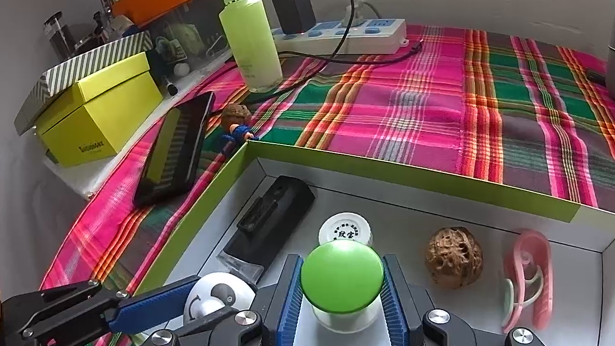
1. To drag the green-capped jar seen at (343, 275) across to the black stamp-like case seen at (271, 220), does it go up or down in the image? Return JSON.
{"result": "up"}
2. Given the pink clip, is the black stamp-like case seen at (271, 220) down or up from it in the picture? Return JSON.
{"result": "up"}
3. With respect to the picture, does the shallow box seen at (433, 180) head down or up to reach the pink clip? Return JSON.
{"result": "down"}
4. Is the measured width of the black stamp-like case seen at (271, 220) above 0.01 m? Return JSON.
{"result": true}
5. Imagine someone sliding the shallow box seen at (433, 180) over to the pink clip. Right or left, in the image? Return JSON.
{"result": "right"}
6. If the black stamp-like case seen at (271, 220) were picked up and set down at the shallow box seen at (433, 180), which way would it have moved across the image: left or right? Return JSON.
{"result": "right"}
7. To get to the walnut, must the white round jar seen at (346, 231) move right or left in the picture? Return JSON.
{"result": "right"}
